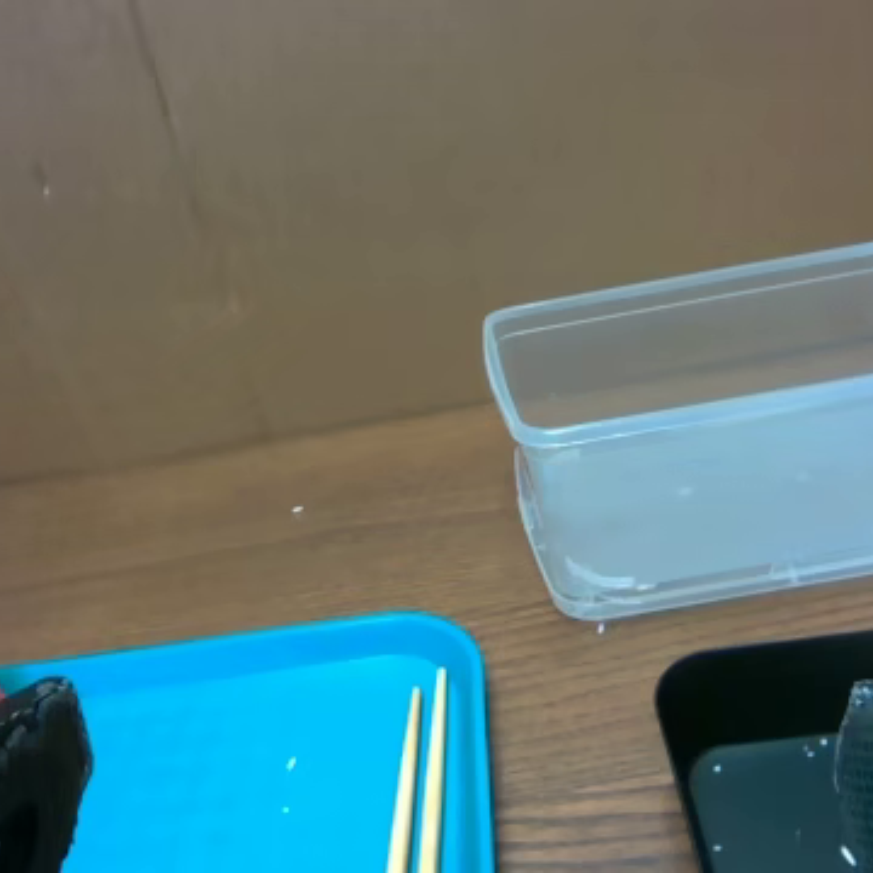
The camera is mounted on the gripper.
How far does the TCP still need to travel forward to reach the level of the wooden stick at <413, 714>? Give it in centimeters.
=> Looks like 18.8 cm.
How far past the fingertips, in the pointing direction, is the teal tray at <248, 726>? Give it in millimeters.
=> 198 mm.
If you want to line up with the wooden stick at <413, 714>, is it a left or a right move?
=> I'd say left.
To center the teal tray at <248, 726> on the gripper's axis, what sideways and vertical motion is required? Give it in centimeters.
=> It's 9.7 cm left and 19.9 cm down.
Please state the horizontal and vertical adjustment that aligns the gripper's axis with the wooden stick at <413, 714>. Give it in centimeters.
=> Move 2.1 cm left and 18.2 cm down.
